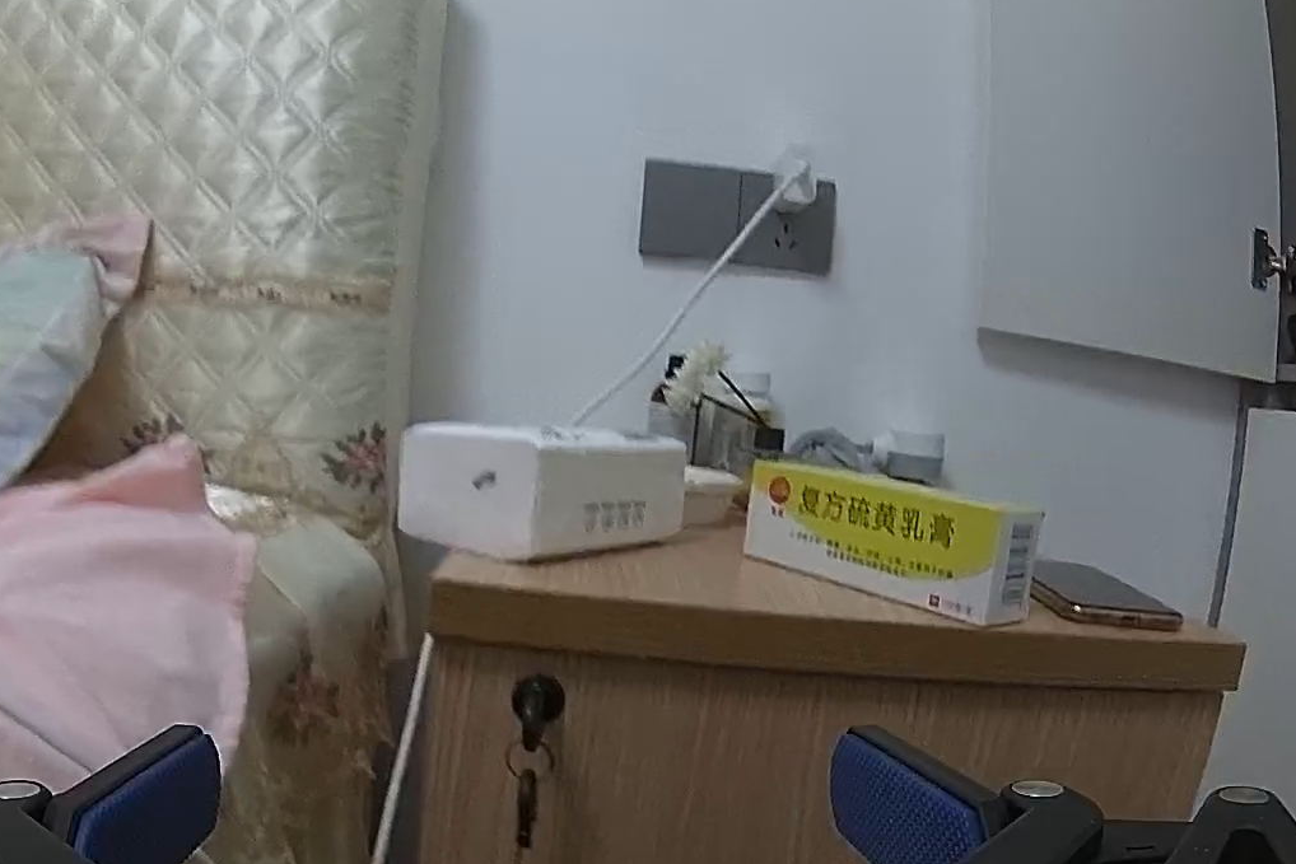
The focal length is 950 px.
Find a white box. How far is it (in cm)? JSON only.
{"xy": [541, 489], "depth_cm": 41.7}
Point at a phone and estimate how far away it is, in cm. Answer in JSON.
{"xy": [1103, 596], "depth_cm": 41.4}
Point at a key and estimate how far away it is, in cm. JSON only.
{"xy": [531, 753], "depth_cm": 39.7}
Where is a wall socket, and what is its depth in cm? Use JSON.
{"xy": [789, 206], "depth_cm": 77.3}
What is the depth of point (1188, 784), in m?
0.380
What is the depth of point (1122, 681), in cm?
37.1
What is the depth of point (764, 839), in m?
0.397
